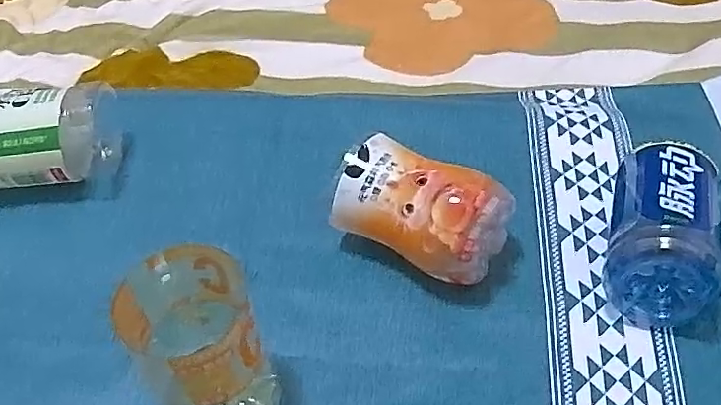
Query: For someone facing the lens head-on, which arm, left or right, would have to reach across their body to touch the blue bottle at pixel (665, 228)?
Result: right
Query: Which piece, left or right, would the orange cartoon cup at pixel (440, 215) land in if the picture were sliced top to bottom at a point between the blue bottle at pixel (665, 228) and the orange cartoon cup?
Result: left
